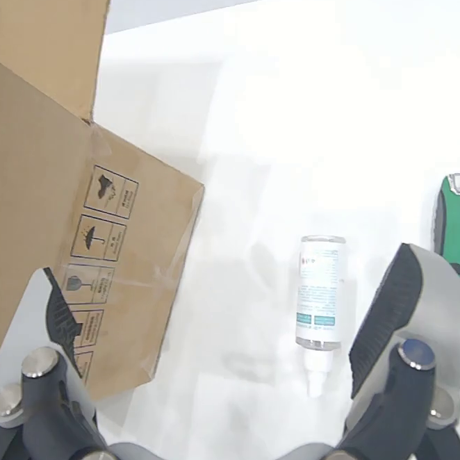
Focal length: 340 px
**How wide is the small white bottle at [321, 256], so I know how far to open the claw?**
40 millimetres

